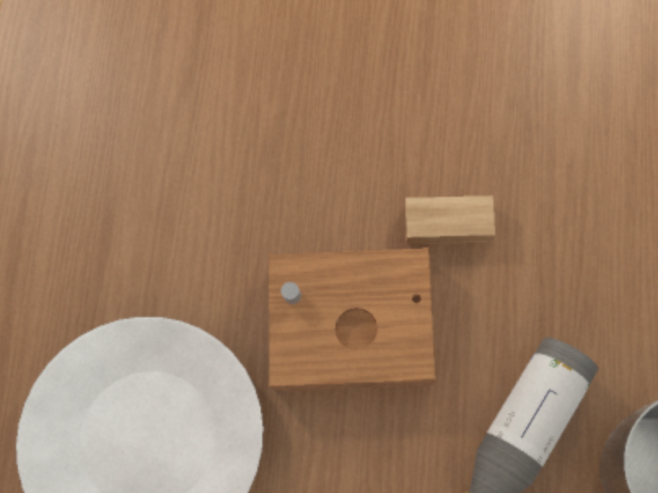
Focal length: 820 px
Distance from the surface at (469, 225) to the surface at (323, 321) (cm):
14
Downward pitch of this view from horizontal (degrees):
72
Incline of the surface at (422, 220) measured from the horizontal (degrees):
0
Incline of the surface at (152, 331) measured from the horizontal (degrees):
30
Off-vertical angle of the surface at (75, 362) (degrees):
60
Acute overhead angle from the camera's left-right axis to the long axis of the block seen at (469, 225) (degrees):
1
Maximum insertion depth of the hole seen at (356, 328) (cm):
1
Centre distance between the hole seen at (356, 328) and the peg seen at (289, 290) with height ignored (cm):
6
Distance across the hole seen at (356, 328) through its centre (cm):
3
